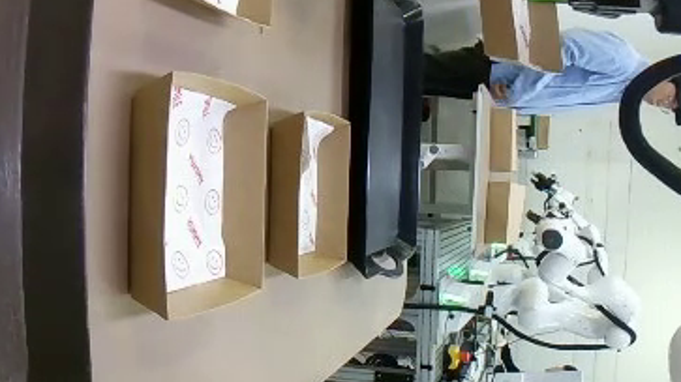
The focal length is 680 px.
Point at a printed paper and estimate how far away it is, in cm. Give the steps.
Position in the image: (194, 249)
Edge pixels: (191, 285), (202, 94)
Apparent span = √((202 - 191)² + (285 - 94)²) = 191 px
Actual span ≈ 13.0 cm
Distance from the camera = focal length × actual span / apparent span = 680 × 13.0 / 191 = 46.3 cm
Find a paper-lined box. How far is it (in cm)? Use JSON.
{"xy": [302, 148], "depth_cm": 57.3}
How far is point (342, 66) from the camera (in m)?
0.76
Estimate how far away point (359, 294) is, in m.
0.90
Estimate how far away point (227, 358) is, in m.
0.54
